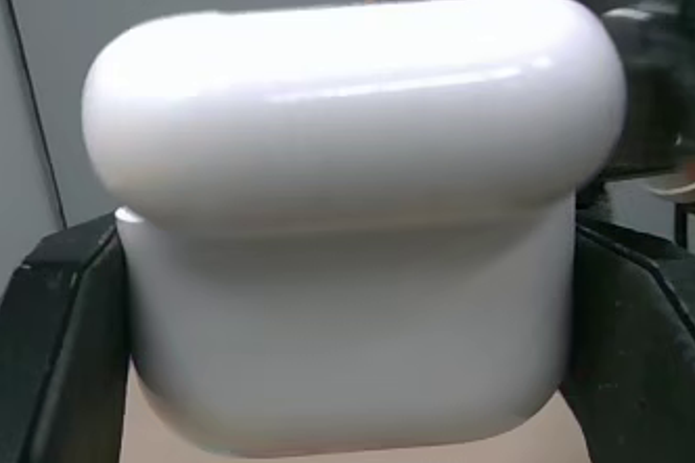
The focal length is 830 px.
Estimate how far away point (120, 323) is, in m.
0.089
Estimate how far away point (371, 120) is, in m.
0.070
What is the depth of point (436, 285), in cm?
8.3
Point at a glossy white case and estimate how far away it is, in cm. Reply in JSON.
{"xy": [344, 185], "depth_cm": 7.3}
